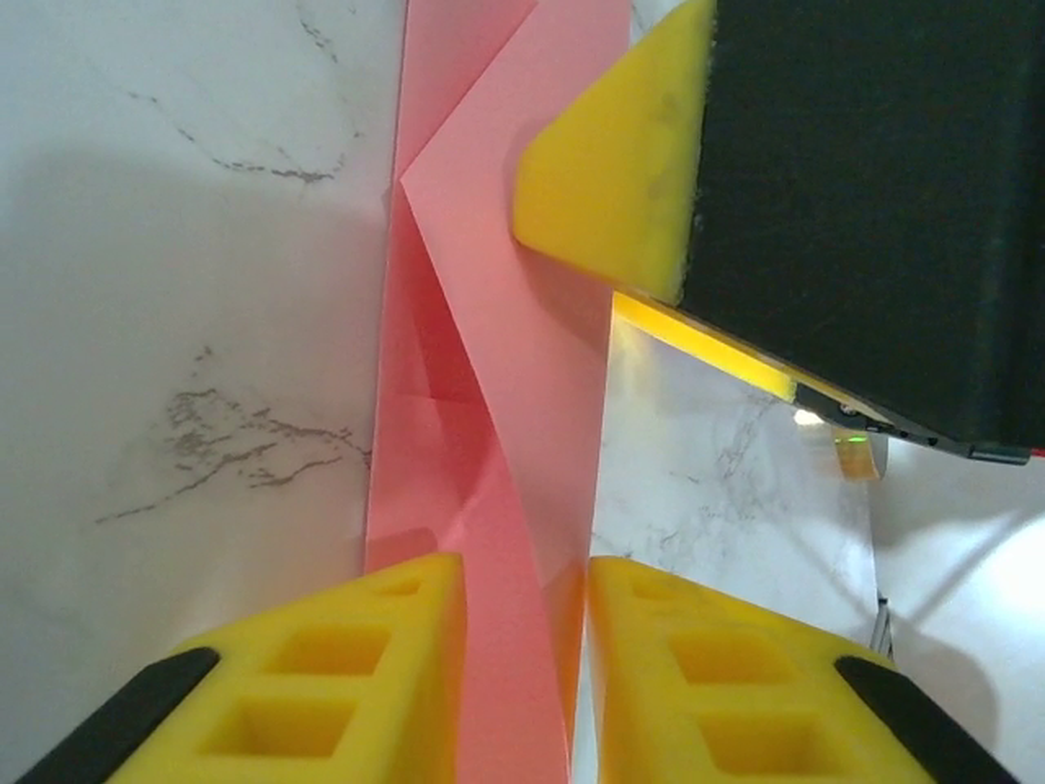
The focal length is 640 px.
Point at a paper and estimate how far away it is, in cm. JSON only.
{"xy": [495, 334], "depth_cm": 10.0}
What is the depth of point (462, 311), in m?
0.098
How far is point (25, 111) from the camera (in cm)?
6.5
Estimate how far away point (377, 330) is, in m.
0.102
